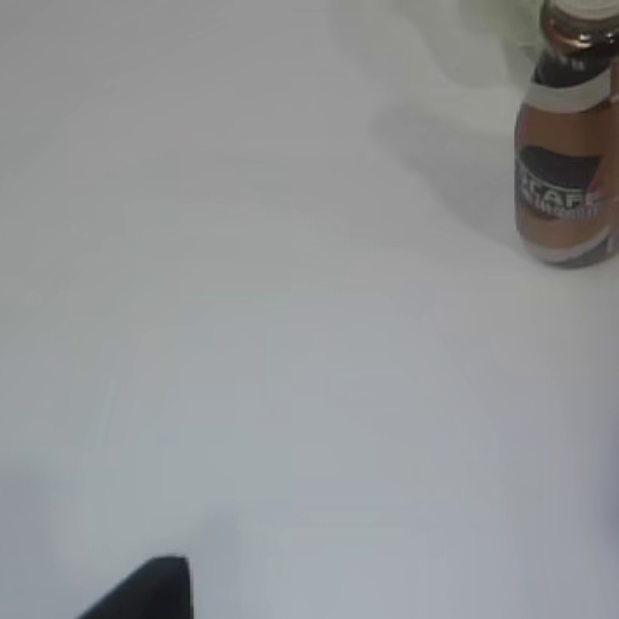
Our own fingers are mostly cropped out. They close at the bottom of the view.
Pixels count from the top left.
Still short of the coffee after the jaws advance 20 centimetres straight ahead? Yes
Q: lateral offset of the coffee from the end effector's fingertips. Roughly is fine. It comes to 7 centimetres to the right.
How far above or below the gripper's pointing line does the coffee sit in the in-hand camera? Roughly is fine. Go 4 centimetres up.
